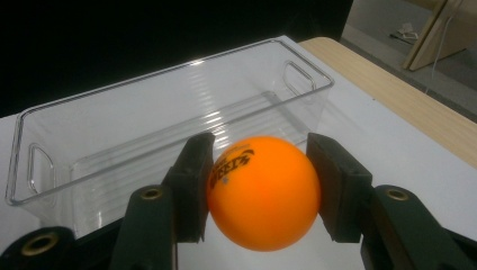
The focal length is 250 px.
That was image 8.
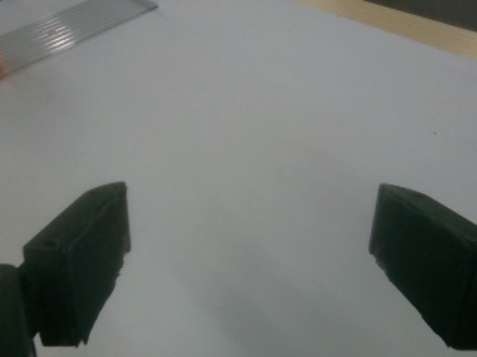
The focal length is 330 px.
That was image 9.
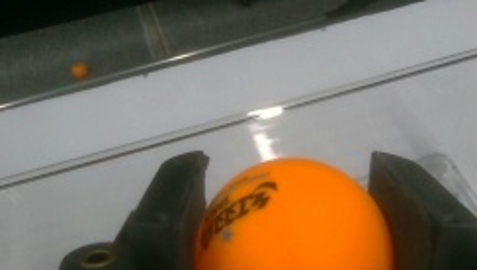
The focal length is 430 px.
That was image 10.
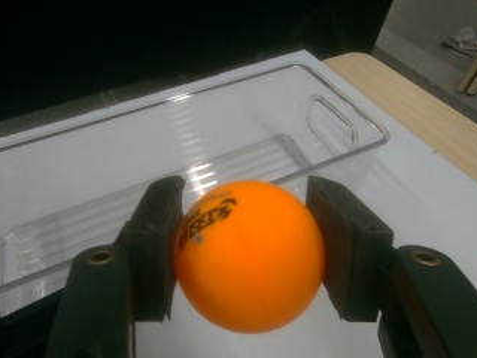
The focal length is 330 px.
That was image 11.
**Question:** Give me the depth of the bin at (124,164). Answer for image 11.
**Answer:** 9.6in

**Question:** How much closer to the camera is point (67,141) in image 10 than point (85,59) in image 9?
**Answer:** 3.3in

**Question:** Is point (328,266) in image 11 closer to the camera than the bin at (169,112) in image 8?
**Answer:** Yes

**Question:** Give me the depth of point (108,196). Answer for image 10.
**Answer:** 8.6in

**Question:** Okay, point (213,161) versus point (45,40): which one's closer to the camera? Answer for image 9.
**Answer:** Point (213,161)

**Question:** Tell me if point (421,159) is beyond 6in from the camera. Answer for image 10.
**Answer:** Yes

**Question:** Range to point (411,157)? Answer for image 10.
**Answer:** 8.9in

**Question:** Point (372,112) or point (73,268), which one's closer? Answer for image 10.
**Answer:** Point (73,268)

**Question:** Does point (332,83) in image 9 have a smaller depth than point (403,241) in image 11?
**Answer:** No

